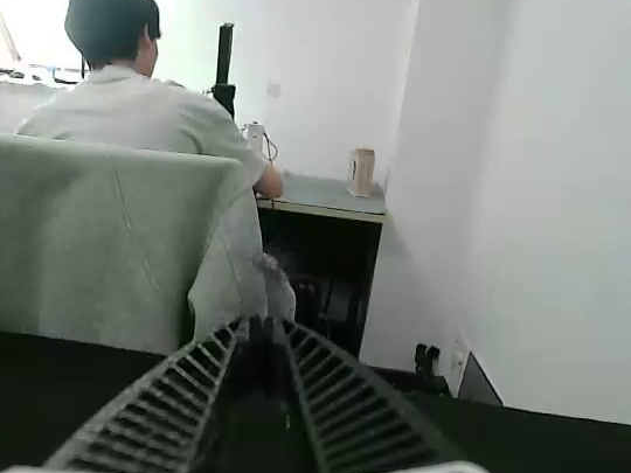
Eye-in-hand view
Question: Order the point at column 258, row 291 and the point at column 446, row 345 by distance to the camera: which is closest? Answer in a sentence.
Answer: Of the point at column 258, row 291 and the point at column 446, row 345, the lower depth value goes to the point at column 258, row 291.

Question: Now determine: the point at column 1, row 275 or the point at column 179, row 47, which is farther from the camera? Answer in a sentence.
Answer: Looking at the point at column 1, row 275 and the point at column 179, row 47, the one further back is the point at column 179, row 47.

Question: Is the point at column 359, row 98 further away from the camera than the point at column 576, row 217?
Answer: Yes.

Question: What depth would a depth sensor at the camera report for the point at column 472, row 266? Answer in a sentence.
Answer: Seen from the camera, the point at column 472, row 266 lies at a depth of 1.75 meters.

